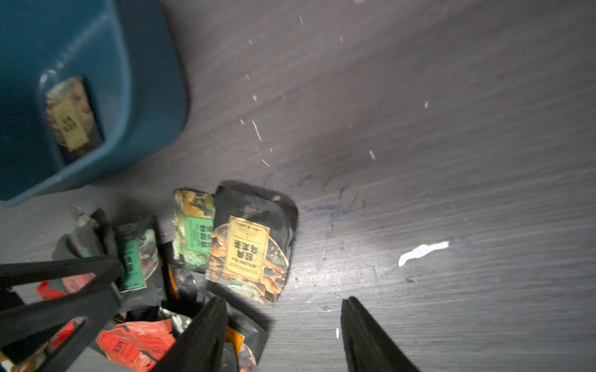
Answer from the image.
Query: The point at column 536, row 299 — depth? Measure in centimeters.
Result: It's roughly 12.4 cm from the lens.
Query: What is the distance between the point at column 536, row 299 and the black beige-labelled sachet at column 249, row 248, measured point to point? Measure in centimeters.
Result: Around 19.4 cm.
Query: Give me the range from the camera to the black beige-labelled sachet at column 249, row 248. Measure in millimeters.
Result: About 185 mm from the camera.
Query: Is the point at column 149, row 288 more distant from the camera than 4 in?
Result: Yes.
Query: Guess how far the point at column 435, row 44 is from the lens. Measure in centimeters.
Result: Roughly 12.7 cm.
